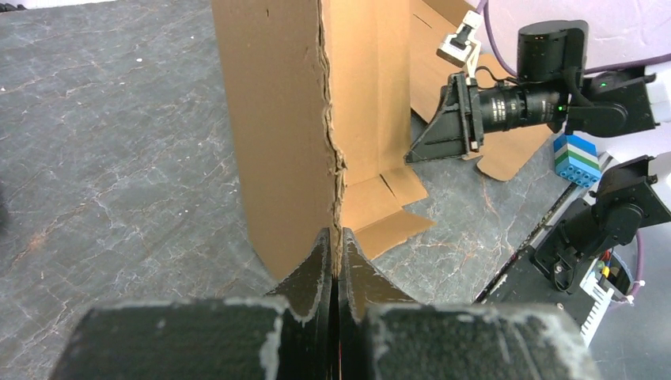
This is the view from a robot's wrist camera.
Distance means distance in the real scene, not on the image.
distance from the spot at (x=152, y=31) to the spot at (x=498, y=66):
0.71 m.
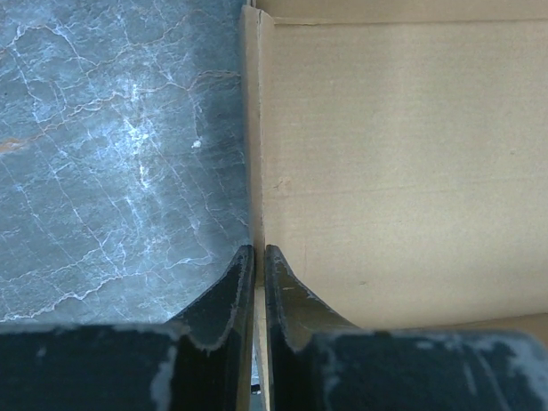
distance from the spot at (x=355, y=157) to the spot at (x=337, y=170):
0.01 m.
